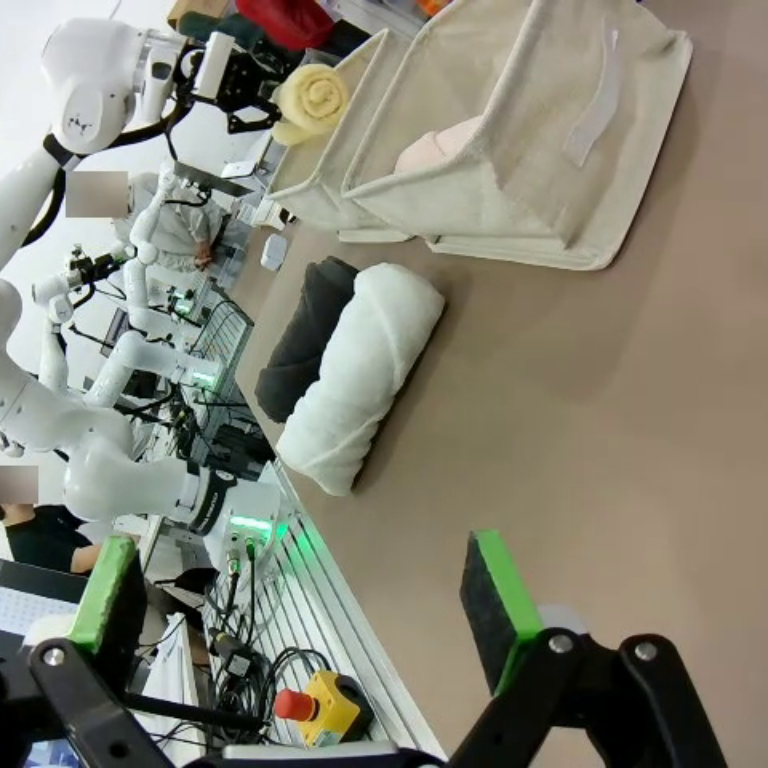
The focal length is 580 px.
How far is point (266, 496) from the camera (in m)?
1.07
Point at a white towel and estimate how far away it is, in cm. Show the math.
Pixel: (386, 324)
Edge pixels: (308, 475), (410, 272)
Size in the image = √((410 − 308)² + (475 − 272)²) = 227 px
Physical size ≈ 20.4 cm
Distance from the camera = focal length × physical size / size in the image = 580 × 20.4 / 227 = 52.1 cm
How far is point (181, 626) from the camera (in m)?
1.27
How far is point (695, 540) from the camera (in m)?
0.23
